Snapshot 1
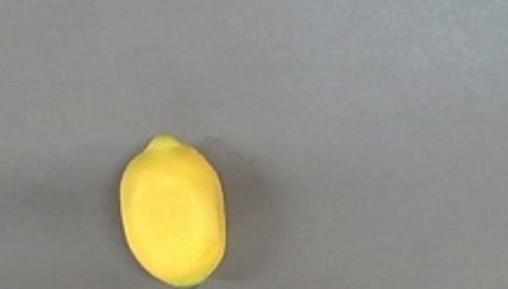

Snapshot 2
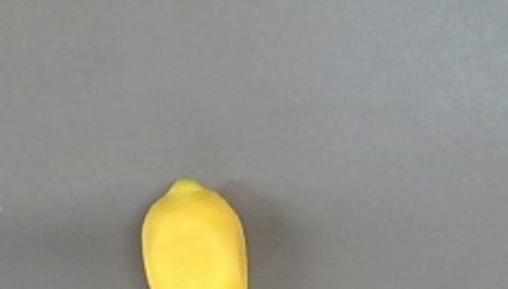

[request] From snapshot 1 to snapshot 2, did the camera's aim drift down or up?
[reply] Up.
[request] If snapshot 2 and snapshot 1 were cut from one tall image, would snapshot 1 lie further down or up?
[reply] Down.
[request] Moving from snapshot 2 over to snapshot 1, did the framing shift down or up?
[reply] Down.
